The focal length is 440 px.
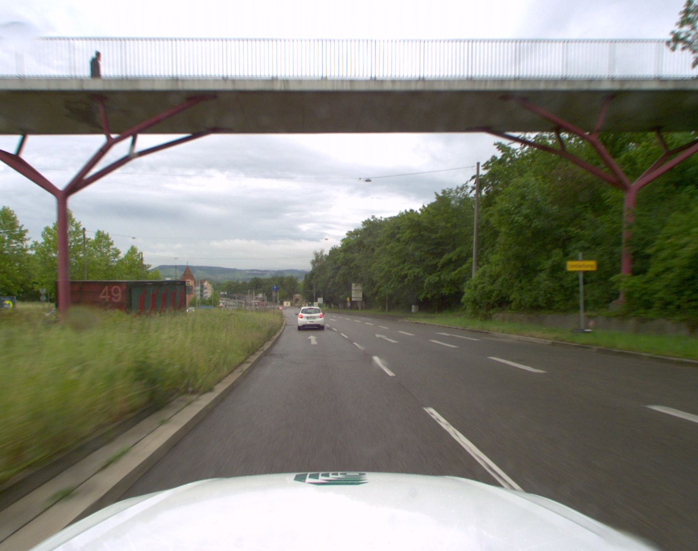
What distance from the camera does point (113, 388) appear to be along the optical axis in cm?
520

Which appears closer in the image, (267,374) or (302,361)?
(267,374)

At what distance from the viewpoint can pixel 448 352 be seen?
1405 centimetres

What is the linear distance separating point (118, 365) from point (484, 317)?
24525mm

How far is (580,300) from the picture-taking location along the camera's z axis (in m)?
19.0

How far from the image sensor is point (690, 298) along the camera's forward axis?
12.9 m

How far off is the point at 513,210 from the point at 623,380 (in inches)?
545

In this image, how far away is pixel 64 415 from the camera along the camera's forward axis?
12.1ft

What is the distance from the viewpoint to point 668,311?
14054 millimetres

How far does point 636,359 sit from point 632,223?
6.30m

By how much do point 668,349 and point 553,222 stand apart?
11595 mm

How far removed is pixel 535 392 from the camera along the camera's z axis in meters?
7.67

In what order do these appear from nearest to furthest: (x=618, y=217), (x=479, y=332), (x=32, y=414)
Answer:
(x=32, y=414) < (x=618, y=217) < (x=479, y=332)

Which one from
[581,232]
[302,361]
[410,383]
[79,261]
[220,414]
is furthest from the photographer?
[79,261]

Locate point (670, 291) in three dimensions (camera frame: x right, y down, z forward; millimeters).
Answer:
(9417, 512, 13541)

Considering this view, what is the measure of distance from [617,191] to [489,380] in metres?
14.3

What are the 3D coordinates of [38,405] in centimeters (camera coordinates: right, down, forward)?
(-271, 112, 361)

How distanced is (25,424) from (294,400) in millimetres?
4209

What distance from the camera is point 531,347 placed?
15132 mm

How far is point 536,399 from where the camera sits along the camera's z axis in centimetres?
701

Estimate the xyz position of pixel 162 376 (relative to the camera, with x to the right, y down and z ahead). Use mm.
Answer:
(-2552, 1372, 5779)

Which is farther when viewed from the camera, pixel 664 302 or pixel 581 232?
pixel 581 232

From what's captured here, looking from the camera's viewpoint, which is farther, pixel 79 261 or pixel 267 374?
pixel 79 261
